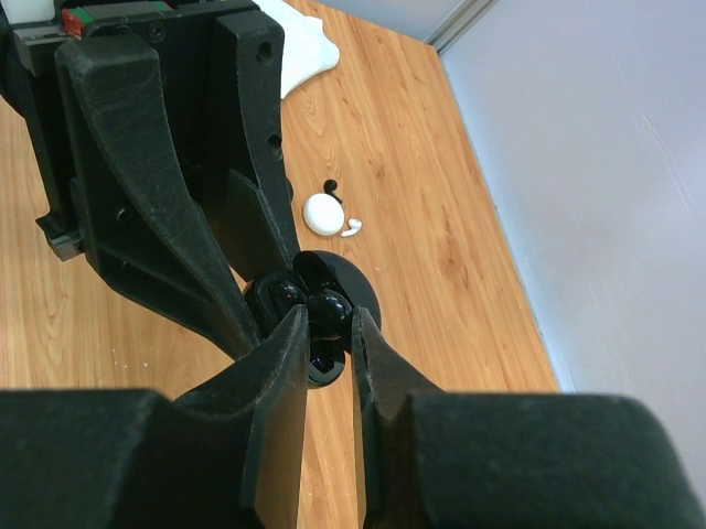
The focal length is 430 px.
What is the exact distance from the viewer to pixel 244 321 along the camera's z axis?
0.508ft

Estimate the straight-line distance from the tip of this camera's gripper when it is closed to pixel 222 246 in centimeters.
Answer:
7.2

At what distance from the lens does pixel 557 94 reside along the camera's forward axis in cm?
65.8

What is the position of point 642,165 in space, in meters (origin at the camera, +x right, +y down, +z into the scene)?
(0.396, -0.130, 0.574)

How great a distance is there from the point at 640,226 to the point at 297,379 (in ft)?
2.090

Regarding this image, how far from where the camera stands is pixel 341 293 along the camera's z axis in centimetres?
15.5

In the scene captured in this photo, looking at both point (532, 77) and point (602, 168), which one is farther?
point (532, 77)

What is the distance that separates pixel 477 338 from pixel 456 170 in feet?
0.917

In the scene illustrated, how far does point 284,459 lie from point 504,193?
2.412 feet

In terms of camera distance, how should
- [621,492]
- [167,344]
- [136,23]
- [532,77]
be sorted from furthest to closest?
[532,77] > [167,344] > [136,23] > [621,492]

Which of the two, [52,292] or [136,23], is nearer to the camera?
[136,23]

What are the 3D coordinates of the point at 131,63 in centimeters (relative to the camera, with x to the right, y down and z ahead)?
(-5.6, -5.1, 10.9)

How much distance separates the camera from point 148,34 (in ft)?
0.394

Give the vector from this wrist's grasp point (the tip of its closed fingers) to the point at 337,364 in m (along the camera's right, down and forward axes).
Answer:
(0.002, 0.019, 0.011)

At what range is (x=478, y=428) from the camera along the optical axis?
3.3cm

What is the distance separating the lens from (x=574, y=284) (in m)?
0.657

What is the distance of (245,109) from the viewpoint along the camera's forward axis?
14.6 cm

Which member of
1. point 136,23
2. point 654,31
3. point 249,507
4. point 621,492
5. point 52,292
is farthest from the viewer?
point 654,31

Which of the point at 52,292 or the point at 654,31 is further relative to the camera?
the point at 654,31

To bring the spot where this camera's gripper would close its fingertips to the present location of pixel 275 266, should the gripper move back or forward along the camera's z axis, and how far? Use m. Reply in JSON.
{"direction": "forward", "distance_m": 0.023}

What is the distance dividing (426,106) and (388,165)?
0.184 meters

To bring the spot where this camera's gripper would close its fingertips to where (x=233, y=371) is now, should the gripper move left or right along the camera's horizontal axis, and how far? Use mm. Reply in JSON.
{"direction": "left", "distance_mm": 18}

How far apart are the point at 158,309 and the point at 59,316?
20.1 centimetres

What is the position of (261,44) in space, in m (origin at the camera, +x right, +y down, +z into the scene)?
(-0.029, -0.071, 0.139)

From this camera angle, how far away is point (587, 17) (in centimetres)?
61.6

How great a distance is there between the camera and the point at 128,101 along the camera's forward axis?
11.3 cm

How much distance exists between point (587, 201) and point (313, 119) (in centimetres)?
41.9
